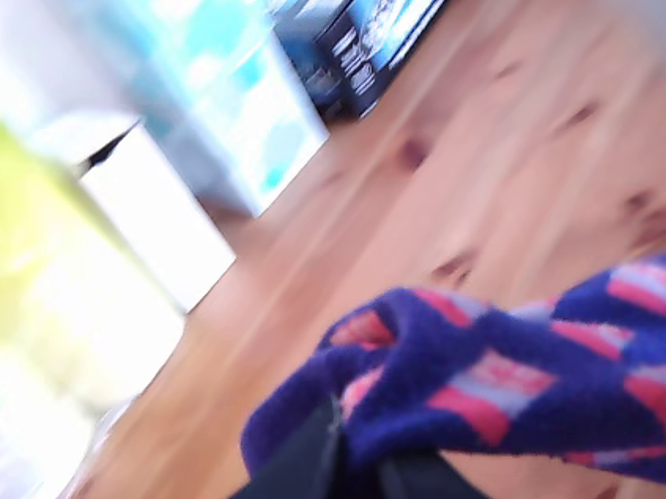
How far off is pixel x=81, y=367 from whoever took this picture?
Roughly 20.5 in.
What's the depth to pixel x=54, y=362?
Roughly 20.0 in.
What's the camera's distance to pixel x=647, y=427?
Roughly 4.5 in.
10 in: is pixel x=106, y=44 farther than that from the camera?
Yes.
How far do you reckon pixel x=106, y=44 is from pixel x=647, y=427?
Roughly 20.7 in.
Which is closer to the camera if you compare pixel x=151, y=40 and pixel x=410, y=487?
Pixel x=410, y=487.
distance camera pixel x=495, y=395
Roughly 4.4 in.
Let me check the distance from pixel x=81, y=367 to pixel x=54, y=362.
Roughly 0.8 in.
